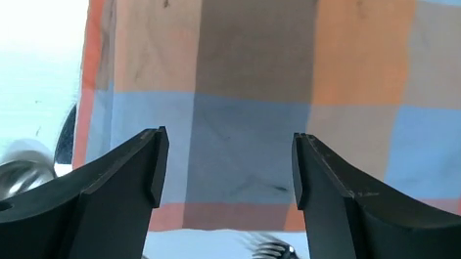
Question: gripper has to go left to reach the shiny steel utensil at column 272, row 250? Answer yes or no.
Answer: no

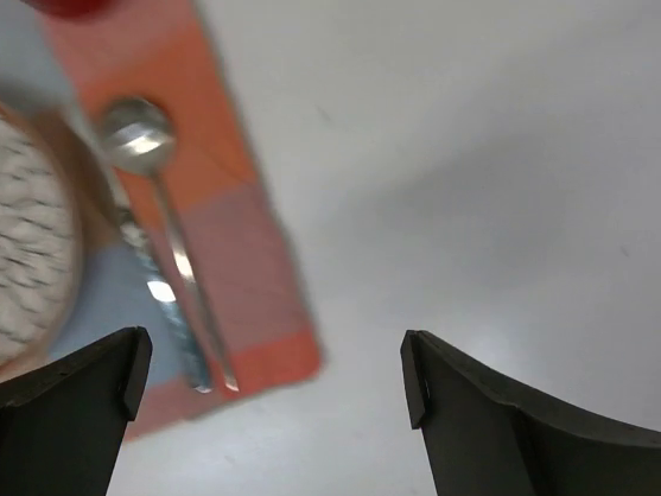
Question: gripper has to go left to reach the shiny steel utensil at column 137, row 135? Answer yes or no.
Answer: yes

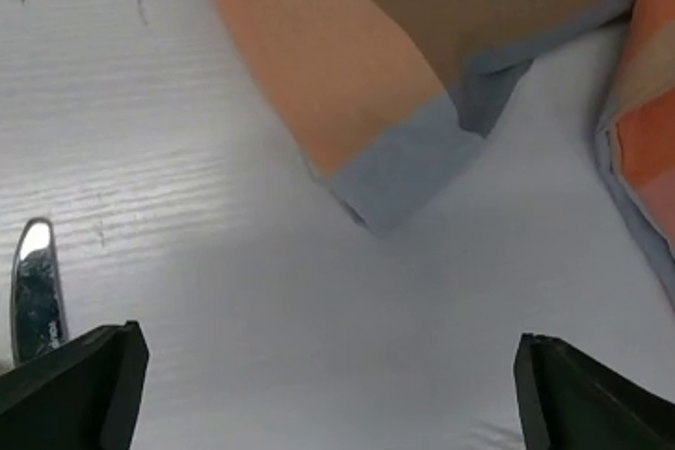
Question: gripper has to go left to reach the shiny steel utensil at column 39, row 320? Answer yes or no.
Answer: yes

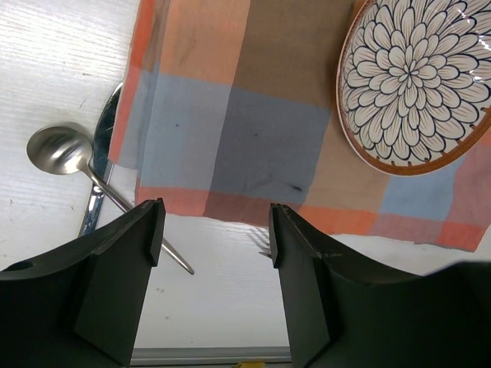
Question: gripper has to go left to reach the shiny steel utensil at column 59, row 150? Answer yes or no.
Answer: yes

